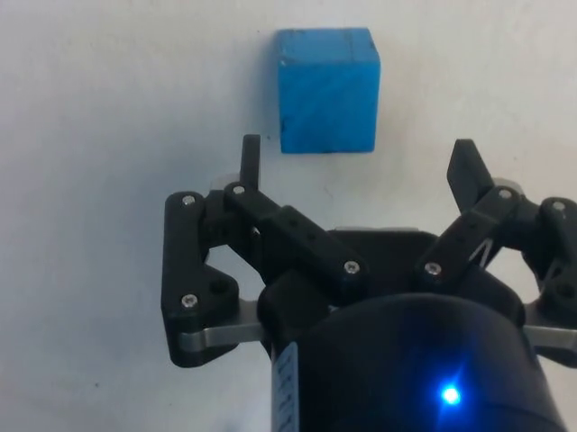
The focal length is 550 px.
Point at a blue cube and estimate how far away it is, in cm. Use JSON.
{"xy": [327, 88], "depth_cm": 26.4}
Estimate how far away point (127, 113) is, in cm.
32.9
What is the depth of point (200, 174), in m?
0.354
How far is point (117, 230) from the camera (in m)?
0.382
